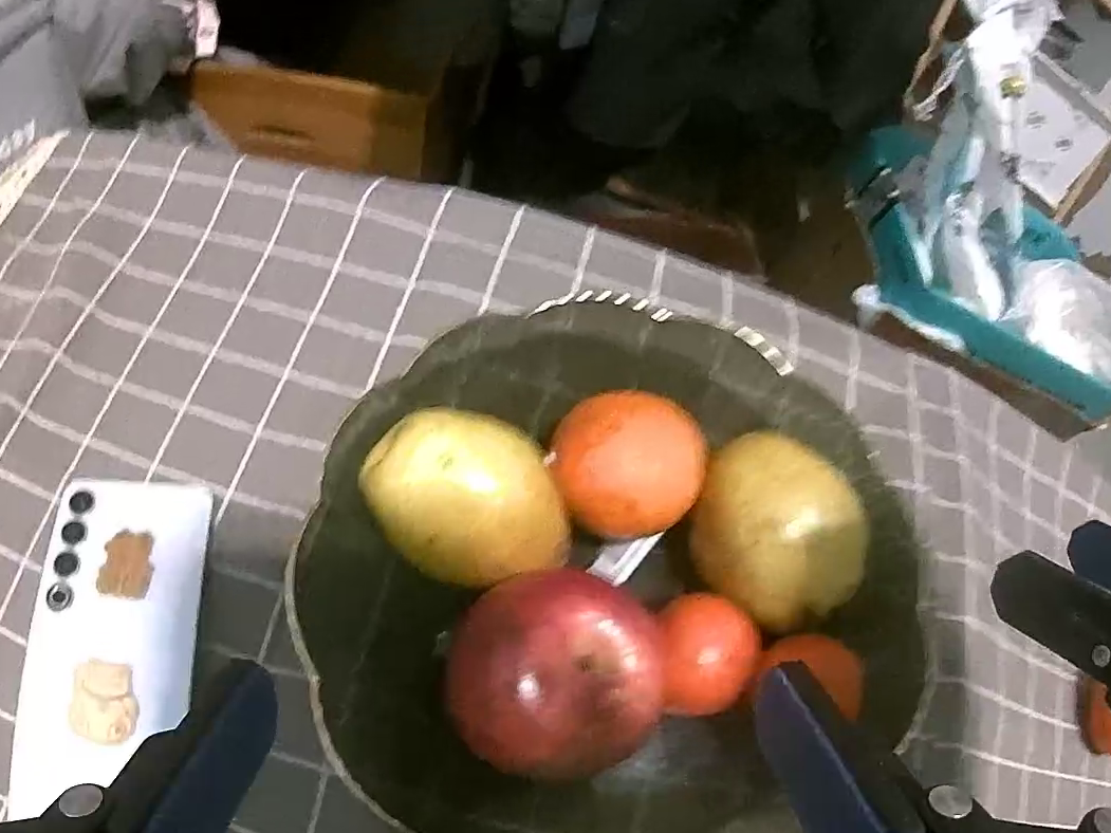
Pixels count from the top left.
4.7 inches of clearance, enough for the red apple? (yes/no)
Yes
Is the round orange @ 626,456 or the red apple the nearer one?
The red apple
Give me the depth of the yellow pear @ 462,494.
8.3 inches
